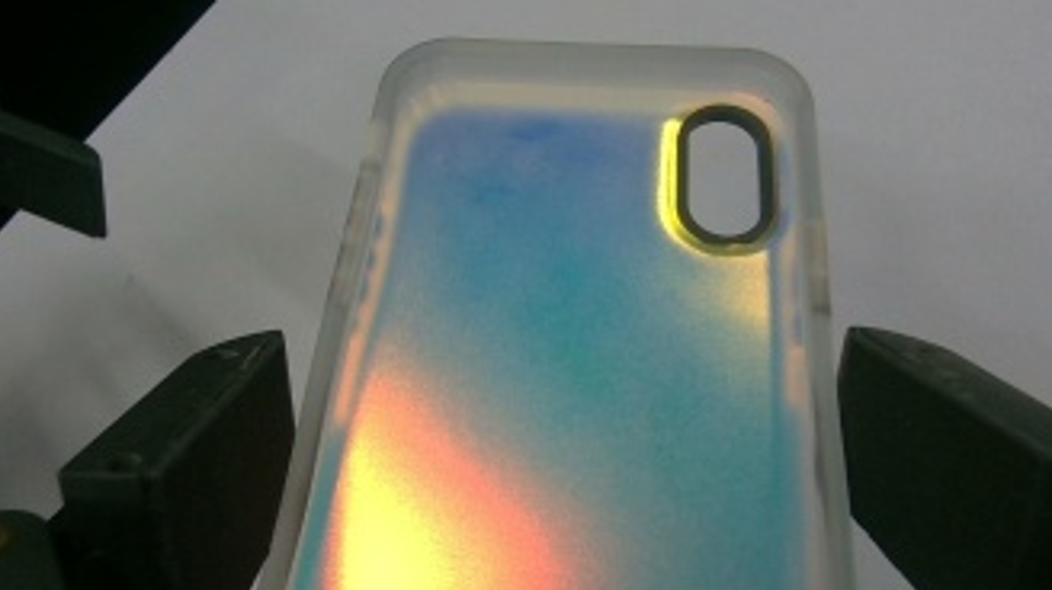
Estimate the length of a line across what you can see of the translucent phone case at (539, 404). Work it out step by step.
Real span ≈ 6.7 cm
Opposite edges: (306, 404), (835, 404)
Span in pixels = 835 - 306 = 529 px
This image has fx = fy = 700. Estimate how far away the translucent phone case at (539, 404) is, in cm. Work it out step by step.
Distance = focal length × real span / span in pixels = 700 × 6.7 / 529 = 8.9 cm
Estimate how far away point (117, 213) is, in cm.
36.3
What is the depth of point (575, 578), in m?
0.079
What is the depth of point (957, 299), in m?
0.168
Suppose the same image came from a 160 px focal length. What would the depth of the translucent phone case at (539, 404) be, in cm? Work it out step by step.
Distance = focal length × real span / span in pixels = 160 × 6.7 / 529 = 2.0 cm
